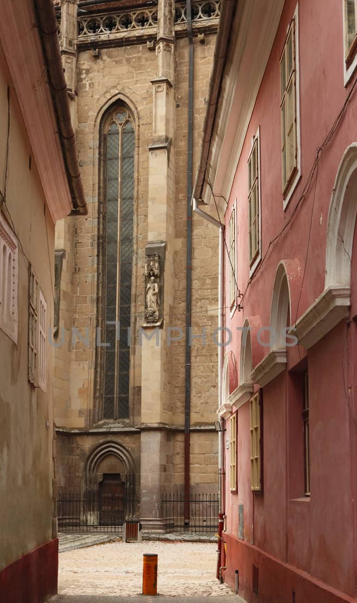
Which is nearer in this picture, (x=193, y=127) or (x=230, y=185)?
(x=230, y=185)

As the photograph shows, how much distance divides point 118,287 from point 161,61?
7845 mm

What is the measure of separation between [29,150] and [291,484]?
4.99 m

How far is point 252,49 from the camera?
11874mm

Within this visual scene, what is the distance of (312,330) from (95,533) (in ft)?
77.1

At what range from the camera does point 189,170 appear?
3189 centimetres

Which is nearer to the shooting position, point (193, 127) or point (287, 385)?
point (287, 385)

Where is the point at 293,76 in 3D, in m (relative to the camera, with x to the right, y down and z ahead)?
(1.17, -2.28, 9.61)

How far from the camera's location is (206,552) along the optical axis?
23614 mm

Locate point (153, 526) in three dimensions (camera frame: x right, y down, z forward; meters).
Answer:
(-0.77, 6.97, 28.90)

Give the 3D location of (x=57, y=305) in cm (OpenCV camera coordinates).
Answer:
(-411, 15, 3187)

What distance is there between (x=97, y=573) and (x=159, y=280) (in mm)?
14211

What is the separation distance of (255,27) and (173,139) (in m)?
21.0

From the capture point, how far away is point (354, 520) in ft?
22.0

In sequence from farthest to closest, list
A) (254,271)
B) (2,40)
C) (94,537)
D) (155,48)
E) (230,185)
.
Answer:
(155,48) > (94,537) > (230,185) > (254,271) > (2,40)

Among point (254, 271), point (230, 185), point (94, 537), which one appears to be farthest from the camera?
point (94, 537)

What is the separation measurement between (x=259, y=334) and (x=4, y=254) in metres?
4.11

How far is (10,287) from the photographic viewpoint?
9.52 metres

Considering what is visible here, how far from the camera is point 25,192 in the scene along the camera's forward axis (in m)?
11.0

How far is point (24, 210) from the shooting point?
35.7 ft

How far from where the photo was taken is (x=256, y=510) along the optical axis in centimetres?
1231

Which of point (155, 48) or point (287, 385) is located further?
point (155, 48)

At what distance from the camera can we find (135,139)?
3336cm
